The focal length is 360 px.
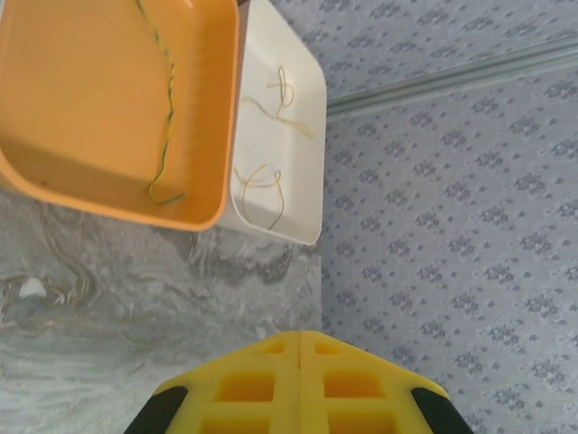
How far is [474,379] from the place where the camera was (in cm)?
69.1

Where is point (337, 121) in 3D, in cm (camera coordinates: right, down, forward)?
(11.3, -24.7, 91.4)

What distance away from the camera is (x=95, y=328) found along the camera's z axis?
0.363 metres

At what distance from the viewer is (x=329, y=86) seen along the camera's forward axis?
0.825 metres

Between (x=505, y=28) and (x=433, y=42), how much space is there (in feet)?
0.396

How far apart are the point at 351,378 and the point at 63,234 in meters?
0.360

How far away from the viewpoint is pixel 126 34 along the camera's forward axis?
412mm

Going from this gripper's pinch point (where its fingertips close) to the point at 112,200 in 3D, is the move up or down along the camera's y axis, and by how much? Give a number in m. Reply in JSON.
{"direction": "up", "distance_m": 0.054}

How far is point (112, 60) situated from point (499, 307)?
0.758 metres

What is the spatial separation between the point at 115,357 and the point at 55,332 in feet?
0.237

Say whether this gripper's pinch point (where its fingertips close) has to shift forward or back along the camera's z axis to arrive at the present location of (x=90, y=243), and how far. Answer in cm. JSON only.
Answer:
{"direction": "forward", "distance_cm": 27.3}

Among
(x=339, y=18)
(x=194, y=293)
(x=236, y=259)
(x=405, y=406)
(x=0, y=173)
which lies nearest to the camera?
(x=405, y=406)

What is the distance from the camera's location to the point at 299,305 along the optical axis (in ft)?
2.350

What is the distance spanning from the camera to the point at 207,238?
0.510 metres

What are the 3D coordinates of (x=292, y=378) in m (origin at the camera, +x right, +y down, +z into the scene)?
(0.000, 0.030, 0.066)

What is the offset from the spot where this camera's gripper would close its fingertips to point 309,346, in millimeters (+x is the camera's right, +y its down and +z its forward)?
(2, -6, -13)

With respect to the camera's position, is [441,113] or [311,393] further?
[441,113]

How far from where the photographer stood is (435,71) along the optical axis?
2.503 ft

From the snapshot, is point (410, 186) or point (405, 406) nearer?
point (405, 406)

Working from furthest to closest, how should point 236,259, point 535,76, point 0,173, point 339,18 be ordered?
point 535,76 → point 339,18 → point 236,259 → point 0,173

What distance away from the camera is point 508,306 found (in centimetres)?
67.7

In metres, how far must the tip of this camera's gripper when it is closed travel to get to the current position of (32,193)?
0.261

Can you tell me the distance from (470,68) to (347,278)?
532 mm

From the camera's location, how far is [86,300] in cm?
35.7

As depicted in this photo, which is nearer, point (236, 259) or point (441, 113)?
point (236, 259)

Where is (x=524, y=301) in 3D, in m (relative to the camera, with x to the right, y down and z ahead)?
(0.437, 0.159, 0.664)

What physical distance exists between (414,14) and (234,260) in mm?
506
